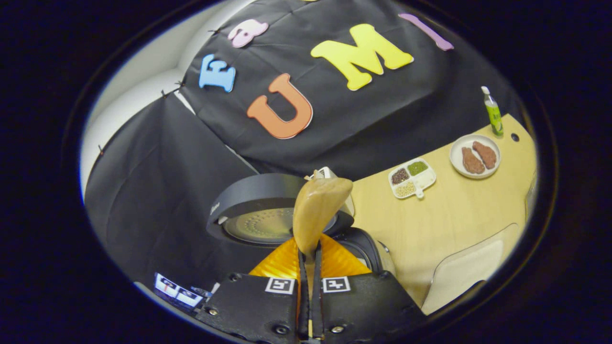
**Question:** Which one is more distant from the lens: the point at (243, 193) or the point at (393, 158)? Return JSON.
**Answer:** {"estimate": "point at (393, 158)"}

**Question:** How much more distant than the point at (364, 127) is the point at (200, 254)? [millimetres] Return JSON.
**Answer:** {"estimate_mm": 110}

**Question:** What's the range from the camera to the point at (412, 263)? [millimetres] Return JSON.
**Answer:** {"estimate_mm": 258}

